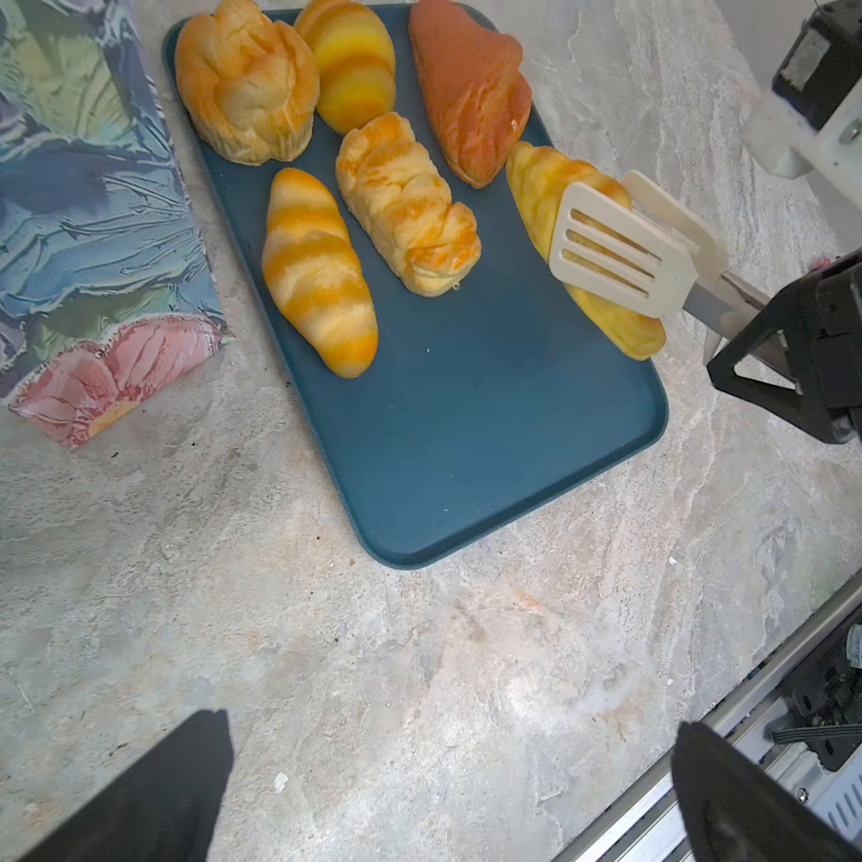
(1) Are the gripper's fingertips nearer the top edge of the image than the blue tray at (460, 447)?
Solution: nope
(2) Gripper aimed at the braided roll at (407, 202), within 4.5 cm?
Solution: nope
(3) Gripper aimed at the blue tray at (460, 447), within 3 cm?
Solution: nope
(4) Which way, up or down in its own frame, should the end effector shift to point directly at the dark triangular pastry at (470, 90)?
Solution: up
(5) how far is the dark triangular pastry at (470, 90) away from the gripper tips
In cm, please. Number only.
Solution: 39.3
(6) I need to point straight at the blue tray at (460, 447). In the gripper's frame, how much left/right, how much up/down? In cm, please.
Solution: right: 0.8 and down: 5.8
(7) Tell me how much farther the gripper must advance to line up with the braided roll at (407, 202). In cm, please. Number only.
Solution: 28.1
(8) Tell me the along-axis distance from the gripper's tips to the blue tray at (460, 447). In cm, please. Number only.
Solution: 24.3
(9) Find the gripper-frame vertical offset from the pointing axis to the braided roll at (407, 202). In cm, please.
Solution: up: 8.6
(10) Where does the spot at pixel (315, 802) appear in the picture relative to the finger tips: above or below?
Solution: below
